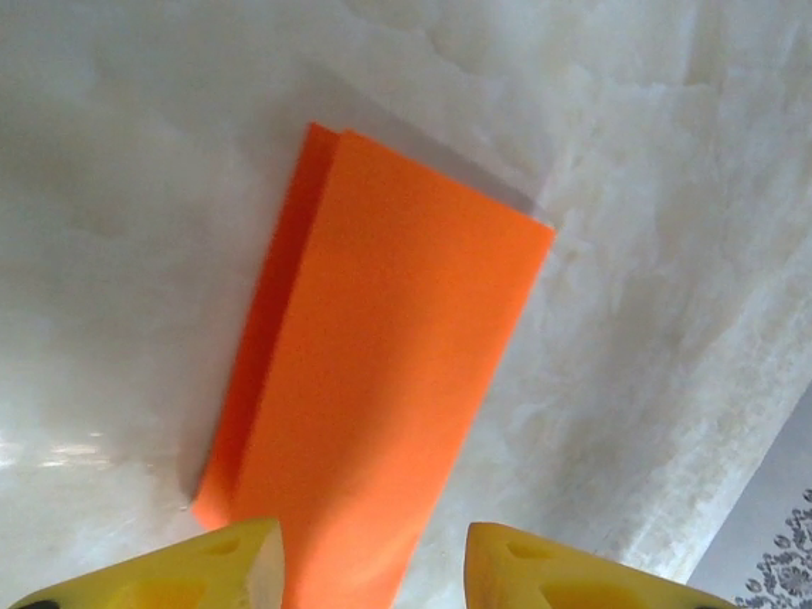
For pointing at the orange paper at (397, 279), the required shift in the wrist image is up.
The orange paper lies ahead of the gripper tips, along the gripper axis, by 70 millimetres.
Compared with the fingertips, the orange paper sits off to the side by 6 millimetres to the right.
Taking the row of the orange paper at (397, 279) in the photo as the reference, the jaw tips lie below it.
